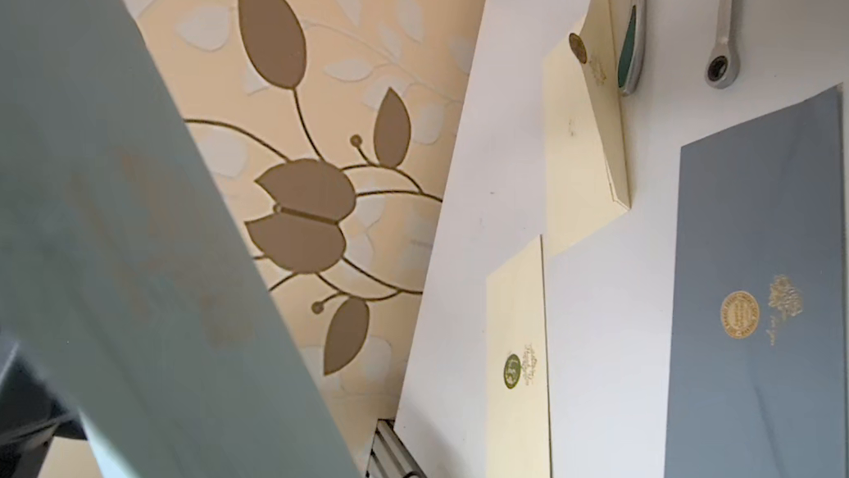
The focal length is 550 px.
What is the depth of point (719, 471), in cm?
30.3
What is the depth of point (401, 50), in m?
0.845
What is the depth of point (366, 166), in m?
0.828
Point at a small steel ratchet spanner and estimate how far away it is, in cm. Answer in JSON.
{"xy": [722, 72], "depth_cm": 36.2}
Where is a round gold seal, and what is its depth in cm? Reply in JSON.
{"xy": [738, 311], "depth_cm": 31.4}
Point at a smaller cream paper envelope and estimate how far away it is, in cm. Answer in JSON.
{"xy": [515, 287], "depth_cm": 55.9}
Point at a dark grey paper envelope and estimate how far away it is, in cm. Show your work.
Pixel: (755, 421)
Edges: (672, 338), (845, 336)
Span in the image = √((845 − 672)² + (338 − 336)²) = 173 px
True span ≈ 10.0 cm
Distance = focal length × true span ÷ span in the image = 550 × 10.0 ÷ 173 = 31.8 cm
